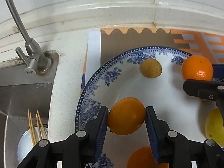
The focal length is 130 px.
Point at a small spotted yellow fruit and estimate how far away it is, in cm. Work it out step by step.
Position in the image: (150, 68)
Endpoints: (143, 61), (158, 76)
Apparent size = sqrt((158 - 143)**2 + (76 - 61)**2) = 21 px
Physical size ~ 2.8 cm
Distance from the camera = focal length * physical size / apparent size = 130 * 2.8 / 21 = 17.3 cm
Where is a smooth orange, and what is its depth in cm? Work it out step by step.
Position in the image: (125, 115)
Endpoints: (114, 104), (138, 129)
Apparent size = sqrt((138 - 114)**2 + (129 - 104)**2) = 35 px
Physical size ~ 3.1 cm
Distance from the camera = focal length * physical size / apparent size = 130 * 3.1 / 35 = 11.5 cm
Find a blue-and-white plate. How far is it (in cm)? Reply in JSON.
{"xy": [98, 85], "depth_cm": 15.6}
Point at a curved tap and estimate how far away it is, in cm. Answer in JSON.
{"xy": [30, 57], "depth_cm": 16.0}
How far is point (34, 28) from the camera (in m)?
0.212
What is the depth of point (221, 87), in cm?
8.9
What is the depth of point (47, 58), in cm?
20.2
